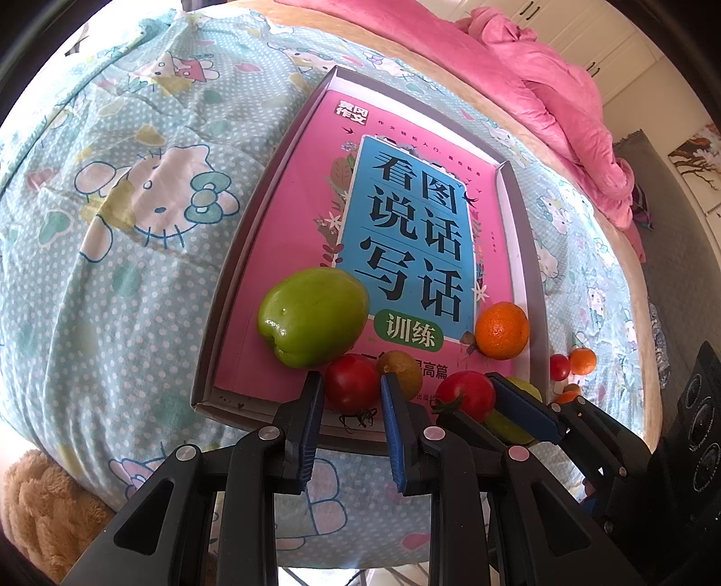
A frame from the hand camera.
Between pixel <175, 431> and pixel <292, 201>, the one that lies farther from the camera is pixel <292, 201>.
From the round red tomato at <352, 382> to pixel <547, 360> it is 16.4 cm.
Measured from the camera, the closer of pixel <547, 360> and the round red tomato at <352, 382> is the round red tomato at <352, 382>.
The z-distance from the camera to pixel <233, 299> is 13.1 cm.
Pixel <276, 345> is at a depth of 11.0 cm.
The vector from pixel <292, 201> to pixel <187, 430> has a length of 14.4 cm.
Along the camera's viewing axis, pixel <187, 430> is 10.8 cm out.
